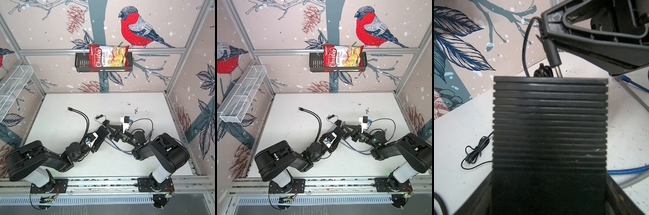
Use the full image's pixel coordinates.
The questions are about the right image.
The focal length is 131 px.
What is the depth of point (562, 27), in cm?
8.6
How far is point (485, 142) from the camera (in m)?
0.30
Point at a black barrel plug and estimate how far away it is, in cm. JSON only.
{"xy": [552, 53], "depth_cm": 8.9}
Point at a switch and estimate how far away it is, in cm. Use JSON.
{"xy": [549, 124], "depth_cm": 7.2}
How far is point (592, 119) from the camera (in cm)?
7.2
